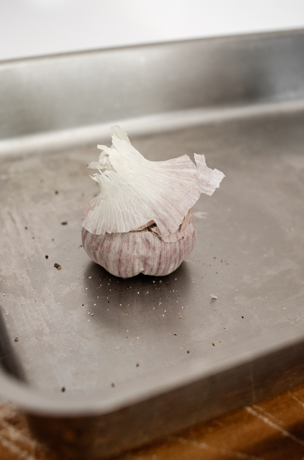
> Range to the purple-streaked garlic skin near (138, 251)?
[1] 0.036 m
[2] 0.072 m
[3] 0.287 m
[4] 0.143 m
3
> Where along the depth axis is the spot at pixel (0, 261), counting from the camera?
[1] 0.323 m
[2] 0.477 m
1
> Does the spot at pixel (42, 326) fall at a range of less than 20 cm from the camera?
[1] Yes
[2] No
2
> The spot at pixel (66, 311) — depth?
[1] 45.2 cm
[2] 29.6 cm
2
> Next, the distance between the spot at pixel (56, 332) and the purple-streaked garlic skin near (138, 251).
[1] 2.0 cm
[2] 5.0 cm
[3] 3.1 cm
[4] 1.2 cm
2
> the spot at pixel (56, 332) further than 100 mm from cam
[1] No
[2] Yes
2
